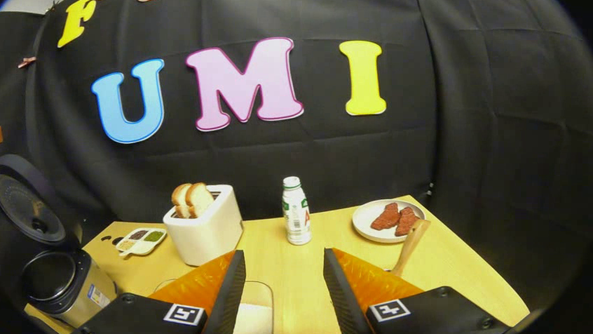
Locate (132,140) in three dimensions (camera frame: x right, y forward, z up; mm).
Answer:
(-596, 656, 98)

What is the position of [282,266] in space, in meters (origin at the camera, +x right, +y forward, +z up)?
(-0.031, 0.493, -0.273)

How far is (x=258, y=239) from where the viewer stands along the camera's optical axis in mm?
618

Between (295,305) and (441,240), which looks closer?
(295,305)

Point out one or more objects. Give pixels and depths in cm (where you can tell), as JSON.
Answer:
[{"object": "clear rice container", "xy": [255, 329]}, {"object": "wooden spoon", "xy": [411, 243], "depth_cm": 29.4}]

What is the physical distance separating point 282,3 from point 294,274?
95.6cm

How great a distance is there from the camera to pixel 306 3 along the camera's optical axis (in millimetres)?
621

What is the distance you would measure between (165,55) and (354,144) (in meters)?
0.781

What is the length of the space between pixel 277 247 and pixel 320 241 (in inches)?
4.68

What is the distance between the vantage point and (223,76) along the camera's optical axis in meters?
0.664

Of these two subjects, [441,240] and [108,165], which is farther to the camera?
[108,165]

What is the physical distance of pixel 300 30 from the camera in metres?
0.654

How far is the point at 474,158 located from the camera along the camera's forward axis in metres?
0.703

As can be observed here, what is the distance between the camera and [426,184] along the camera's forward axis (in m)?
0.945

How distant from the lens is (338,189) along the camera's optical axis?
857 millimetres

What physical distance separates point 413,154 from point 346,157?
12.64 inches

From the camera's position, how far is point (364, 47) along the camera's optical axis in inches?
27.76

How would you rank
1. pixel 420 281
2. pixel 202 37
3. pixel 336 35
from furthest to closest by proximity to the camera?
1. pixel 336 35
2. pixel 202 37
3. pixel 420 281
